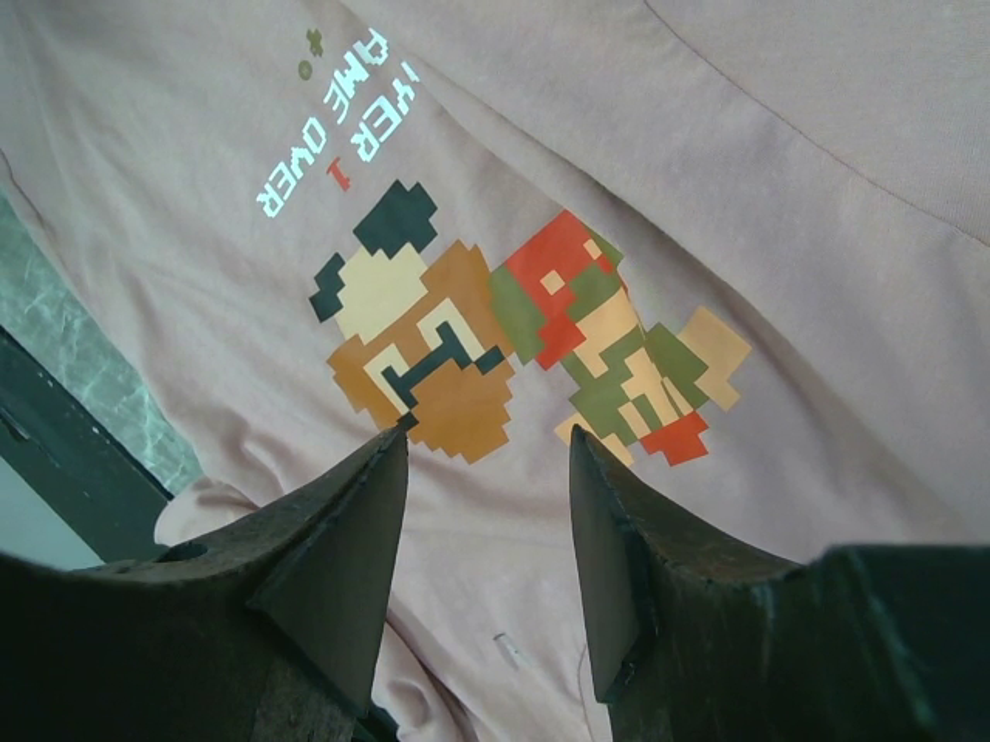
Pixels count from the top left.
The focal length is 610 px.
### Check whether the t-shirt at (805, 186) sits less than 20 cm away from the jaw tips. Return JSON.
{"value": true}

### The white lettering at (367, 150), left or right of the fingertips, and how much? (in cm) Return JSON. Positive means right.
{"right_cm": -5.3}

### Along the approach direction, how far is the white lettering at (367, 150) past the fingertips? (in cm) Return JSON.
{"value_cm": 14.5}

